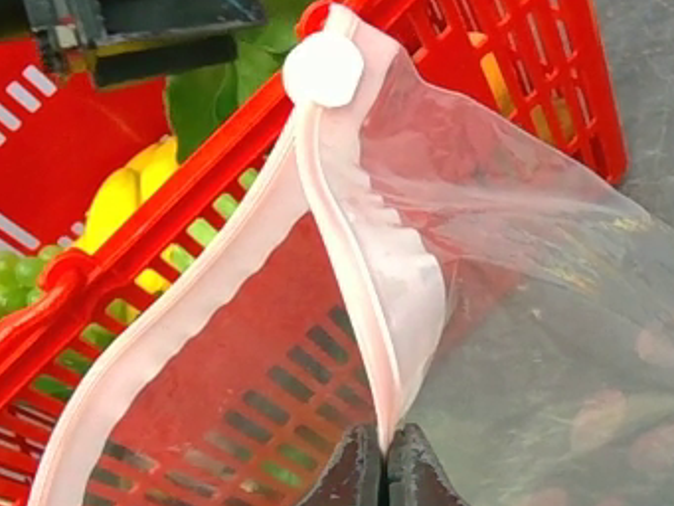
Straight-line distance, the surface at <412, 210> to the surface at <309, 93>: 4 cm.
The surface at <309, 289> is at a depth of 20 cm.
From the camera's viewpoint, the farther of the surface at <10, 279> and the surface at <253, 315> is the surface at <10, 279>.
